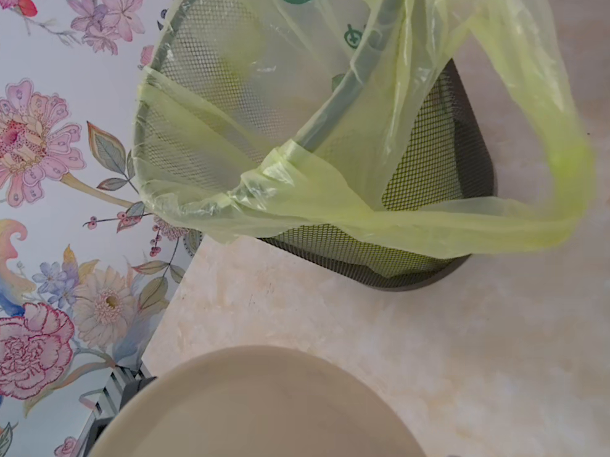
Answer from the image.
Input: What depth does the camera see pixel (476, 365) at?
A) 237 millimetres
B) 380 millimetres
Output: B
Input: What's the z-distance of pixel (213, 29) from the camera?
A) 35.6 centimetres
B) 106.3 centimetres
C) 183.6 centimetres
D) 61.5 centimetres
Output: A
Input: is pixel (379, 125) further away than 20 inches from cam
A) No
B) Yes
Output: A
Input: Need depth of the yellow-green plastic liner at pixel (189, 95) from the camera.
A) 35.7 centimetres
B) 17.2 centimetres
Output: A
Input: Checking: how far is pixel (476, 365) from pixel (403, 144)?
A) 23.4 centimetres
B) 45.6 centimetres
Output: A
